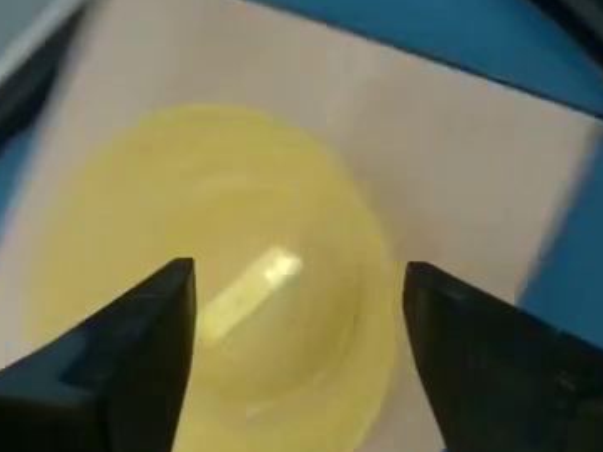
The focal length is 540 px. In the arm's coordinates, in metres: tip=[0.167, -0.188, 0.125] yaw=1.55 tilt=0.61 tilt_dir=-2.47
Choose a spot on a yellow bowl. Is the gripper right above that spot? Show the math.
Yellow bowl: pixel (215, 186)
Going straight down, the gripper lands at: (380, 265)
Error right in the picture: about -0.062 m
Error up in the picture: about 0.030 m
Picture right, in the arm's axes = (cos(yaw), sin(yaw)) = (cos(1.55), sin(1.55)) = (0.021, 1.000)
Picture up, in the arm's axes = (-sin(yaw), cos(yaw)) = (-1.000, 0.021)
Move = error right * picture right + error up * picture up = -0.062 * (0.021, 1.000) + 0.030 * (-1.000, 0.021) = (-0.031, -0.061) m
Target = tip + move = (0.167, -0.188) + (-0.031, -0.061) = (0.136, -0.249) m
Distance to move = sqrt((-0.031)^2 + (-0.061)^2) = 0.068 m
Lined up (within 0.02 m)? 0.068 >= 0.02, so no
